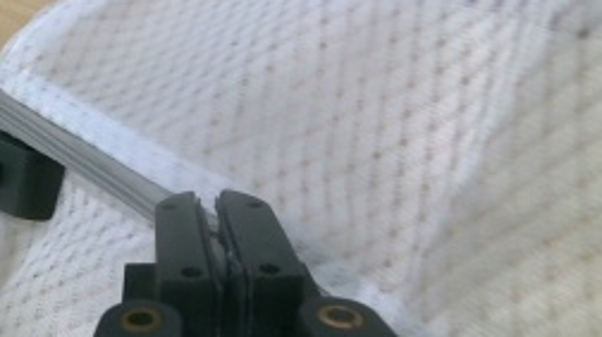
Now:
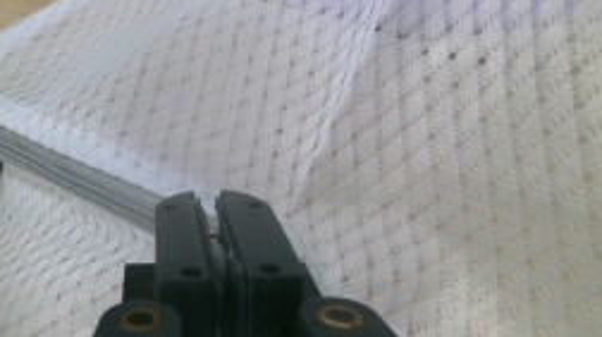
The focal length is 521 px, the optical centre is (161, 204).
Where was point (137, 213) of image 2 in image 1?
hidden
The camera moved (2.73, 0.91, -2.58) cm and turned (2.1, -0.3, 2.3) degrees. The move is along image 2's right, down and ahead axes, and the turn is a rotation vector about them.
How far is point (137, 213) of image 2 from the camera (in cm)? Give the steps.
Match in image 1: hidden, so can't triangulate
Depth ≈ 14.2 cm
